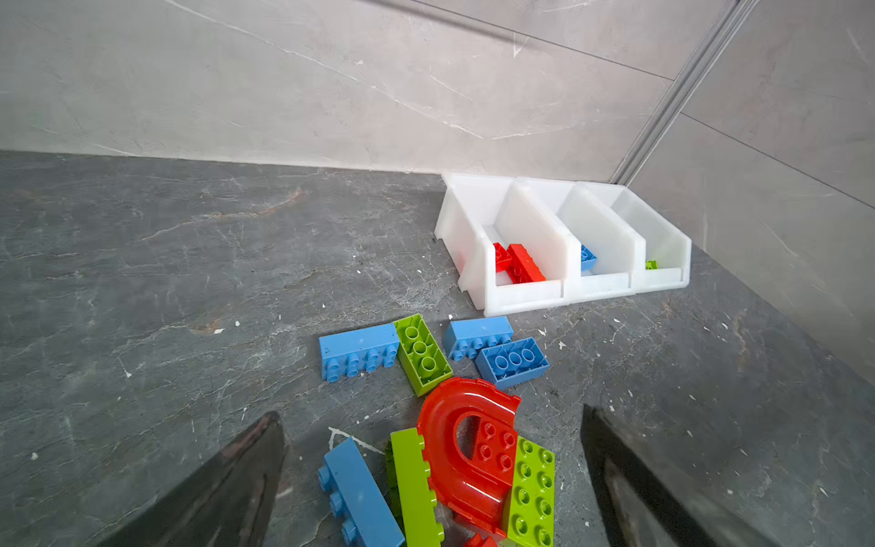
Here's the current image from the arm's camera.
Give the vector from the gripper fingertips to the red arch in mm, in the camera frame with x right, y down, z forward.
(21, 100, 124)
